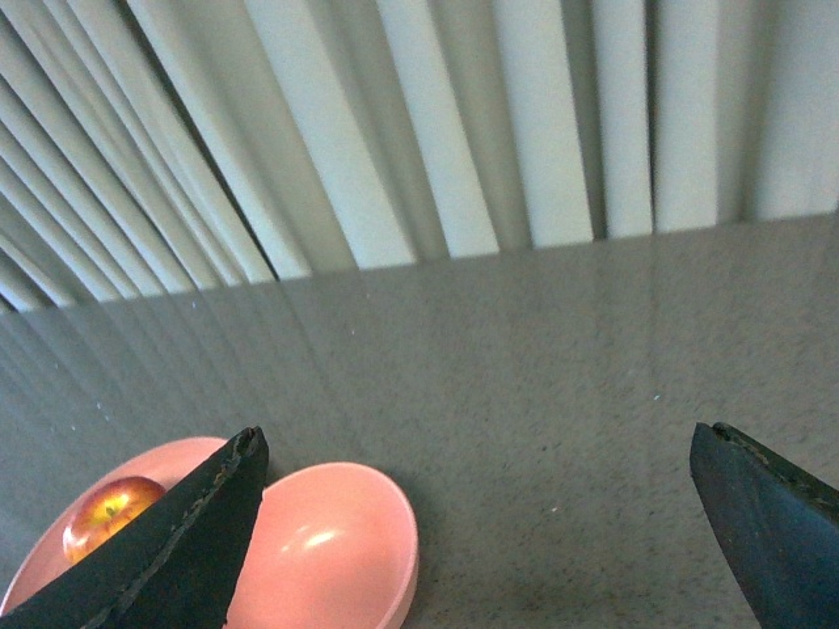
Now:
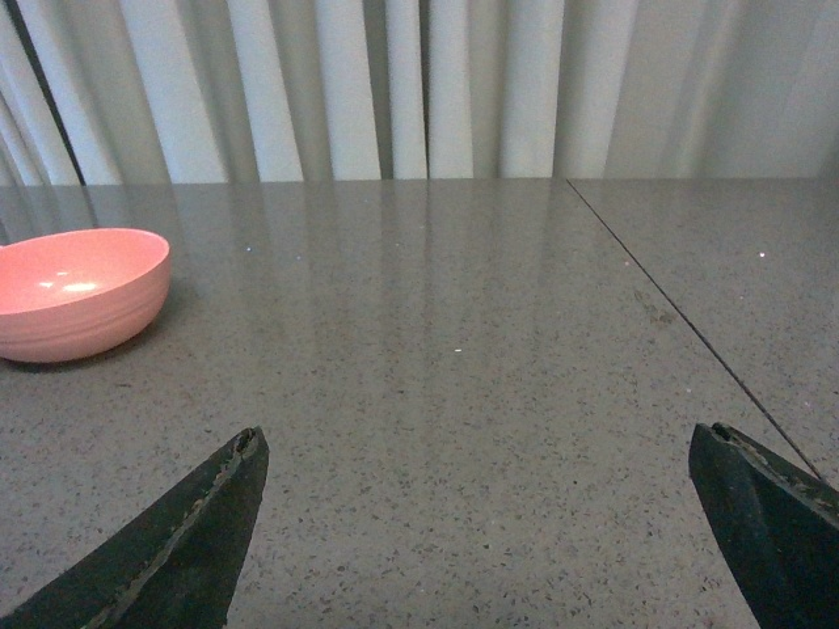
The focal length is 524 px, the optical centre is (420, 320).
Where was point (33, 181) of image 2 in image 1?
[233, 279]
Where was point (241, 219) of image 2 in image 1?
[447, 343]
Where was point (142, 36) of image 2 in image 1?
[313, 132]
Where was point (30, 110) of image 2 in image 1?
[222, 220]
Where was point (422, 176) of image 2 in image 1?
[646, 230]
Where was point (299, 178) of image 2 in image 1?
[494, 251]
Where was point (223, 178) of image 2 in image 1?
[411, 259]
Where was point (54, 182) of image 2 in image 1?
[252, 279]
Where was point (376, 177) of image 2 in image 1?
[587, 239]
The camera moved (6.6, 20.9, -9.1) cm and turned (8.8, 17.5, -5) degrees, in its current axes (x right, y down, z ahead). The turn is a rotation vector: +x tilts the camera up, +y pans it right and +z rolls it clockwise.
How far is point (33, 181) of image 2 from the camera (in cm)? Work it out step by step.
In image 1: (233, 279)
Lens distortion: small
Without the rotation = (233, 279) rotated by (-8.8, -17.5, 5) degrees = (26, 333)
Disparity in y = 333 - 181 = 152 px
Pixels from centre = 333 - 320 = 13 px
Depth = (focal length · move down - pixels from centre · move ahead) / disparity = (524 · 20.9 - 13 · (-9.1)) / 152 = (10951.6 - (-118.3)) / 152 = 11069.9 / 152 = 72.8 cm
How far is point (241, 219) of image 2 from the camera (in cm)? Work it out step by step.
In image 1: (447, 343)
Lens distortion: small
Without the rotation = (447, 343) rotated by (-8.8, -17.5, 5) degrees = (277, 423)
Disparity in y = 423 - 219 = 204 px
Pixels from centre = 423 - 320 = 103 px
Depth = (focal length · move down - pixels from centre · move ahead) / disparity = (524 · 20.9 - 103 · (-9.1)) / 204 = (10951.6 - (-937.3)) / 204 = 11888.9 / 204 = 58.3 cm
